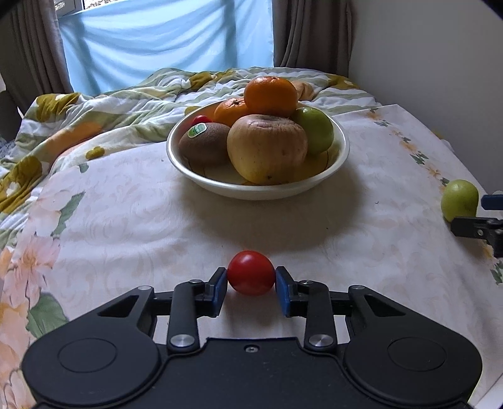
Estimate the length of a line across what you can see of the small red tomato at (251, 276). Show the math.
Real span ≈ 2.8 cm
Edge pixels: (251, 250), (251, 295)
Span in pixels = 295 − 250 = 45 px
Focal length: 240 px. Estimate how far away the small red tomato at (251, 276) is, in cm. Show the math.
Depth = focal length × real span / span in pixels = 240 × 2.8 / 45 = 14.9 cm
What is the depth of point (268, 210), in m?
0.210
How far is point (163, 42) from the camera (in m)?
1.009
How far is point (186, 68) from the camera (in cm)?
116.9
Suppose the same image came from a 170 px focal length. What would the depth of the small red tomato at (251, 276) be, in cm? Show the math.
Depth = focal length × real span / span in pixels = 170 × 2.8 / 45 = 10.6 cm
